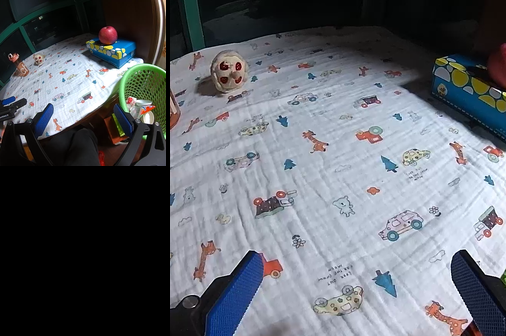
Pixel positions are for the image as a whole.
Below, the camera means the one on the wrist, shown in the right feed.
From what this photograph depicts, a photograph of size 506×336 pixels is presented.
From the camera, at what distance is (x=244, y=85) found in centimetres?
46.0

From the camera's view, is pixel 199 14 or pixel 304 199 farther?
pixel 199 14

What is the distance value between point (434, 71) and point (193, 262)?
48.8 centimetres

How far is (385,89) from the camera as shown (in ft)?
1.475

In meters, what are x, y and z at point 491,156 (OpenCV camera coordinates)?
(0.248, -0.024, 0.323)

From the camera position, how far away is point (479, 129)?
0.375 m

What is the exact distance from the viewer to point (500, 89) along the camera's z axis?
0.318 meters

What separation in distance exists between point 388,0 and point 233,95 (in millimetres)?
678

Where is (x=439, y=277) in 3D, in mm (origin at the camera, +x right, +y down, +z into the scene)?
(103, 111, 206)

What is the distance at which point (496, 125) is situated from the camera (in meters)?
0.352

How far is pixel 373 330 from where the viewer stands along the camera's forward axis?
0.174 metres

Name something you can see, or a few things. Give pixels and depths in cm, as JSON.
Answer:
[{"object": "small round toy", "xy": [229, 72], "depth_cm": 40.3}]

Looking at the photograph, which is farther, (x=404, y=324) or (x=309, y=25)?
(x=309, y=25)

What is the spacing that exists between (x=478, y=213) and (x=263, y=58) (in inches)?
23.62

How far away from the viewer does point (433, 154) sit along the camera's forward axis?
329 millimetres

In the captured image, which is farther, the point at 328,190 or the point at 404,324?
the point at 328,190

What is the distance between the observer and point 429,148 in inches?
13.28

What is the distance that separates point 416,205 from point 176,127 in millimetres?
440
